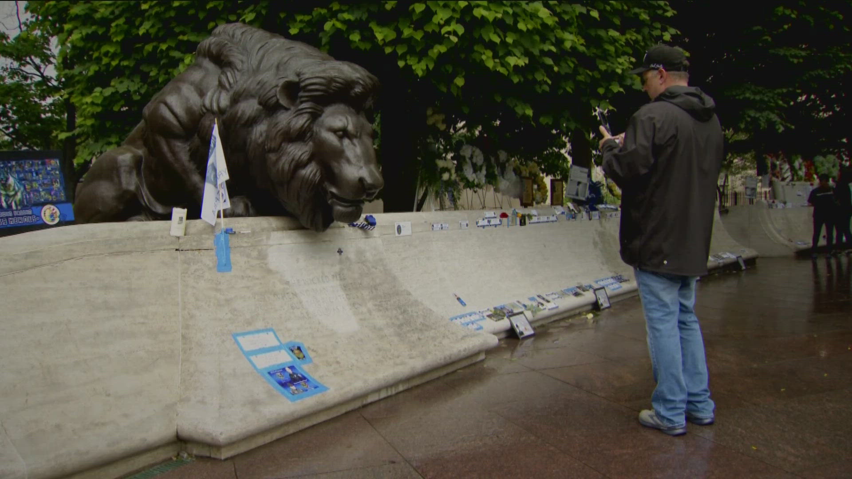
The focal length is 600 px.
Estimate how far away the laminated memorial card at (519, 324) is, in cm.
573.0
